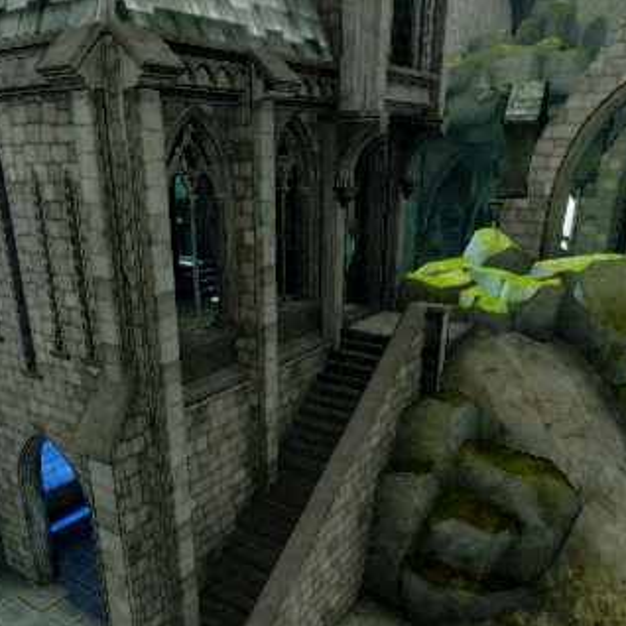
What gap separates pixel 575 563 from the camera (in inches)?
588

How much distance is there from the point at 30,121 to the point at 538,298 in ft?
44.2

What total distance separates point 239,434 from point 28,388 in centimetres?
494

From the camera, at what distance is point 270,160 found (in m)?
13.6

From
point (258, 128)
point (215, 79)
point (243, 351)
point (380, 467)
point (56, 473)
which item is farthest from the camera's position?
point (56, 473)

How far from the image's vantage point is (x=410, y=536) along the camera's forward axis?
1513 centimetres

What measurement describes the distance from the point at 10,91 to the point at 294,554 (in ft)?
34.1

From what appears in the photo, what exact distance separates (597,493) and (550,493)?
1.39 metres

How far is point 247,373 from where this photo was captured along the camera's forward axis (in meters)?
14.4

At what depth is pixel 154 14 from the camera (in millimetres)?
11161

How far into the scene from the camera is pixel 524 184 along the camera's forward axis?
22.4 m

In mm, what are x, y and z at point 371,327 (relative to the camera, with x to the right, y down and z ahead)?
(1621, 561, 18419)

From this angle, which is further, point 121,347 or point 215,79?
point 215,79

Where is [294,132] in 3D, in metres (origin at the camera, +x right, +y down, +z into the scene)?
(-0.49, -3.99, 15.54)

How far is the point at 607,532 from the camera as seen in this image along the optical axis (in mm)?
15124

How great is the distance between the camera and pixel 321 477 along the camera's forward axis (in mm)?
13870

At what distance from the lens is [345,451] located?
46.4 feet

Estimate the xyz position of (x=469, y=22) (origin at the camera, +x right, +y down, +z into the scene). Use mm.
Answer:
(10309, -18891, 47490)

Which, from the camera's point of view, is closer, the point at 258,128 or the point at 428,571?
the point at 258,128

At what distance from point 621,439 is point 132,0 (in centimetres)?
1531

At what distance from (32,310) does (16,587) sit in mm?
8423

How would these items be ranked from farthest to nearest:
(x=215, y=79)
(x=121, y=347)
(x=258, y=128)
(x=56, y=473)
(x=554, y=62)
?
(x=554, y=62) > (x=56, y=473) > (x=258, y=128) > (x=215, y=79) > (x=121, y=347)
